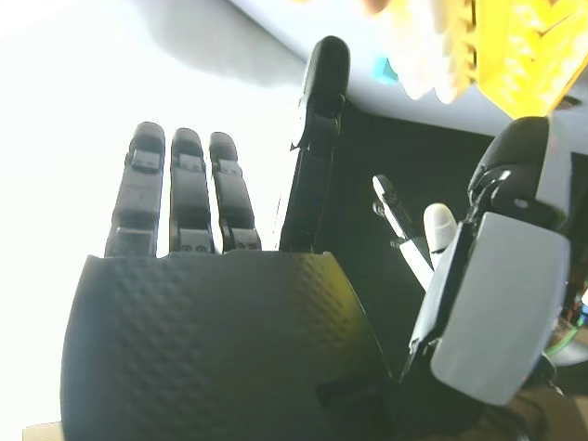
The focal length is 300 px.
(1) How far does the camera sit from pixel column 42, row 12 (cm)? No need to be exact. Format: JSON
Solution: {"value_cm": 29}
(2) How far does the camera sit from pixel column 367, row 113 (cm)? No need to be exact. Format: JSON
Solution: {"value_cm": 74}
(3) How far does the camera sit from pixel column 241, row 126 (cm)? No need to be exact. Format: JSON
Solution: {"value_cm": 50}
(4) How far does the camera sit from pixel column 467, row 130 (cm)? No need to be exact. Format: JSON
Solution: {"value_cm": 68}
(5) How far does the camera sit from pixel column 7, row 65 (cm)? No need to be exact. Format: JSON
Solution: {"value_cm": 28}
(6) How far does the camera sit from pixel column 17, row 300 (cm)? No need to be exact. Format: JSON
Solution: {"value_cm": 32}
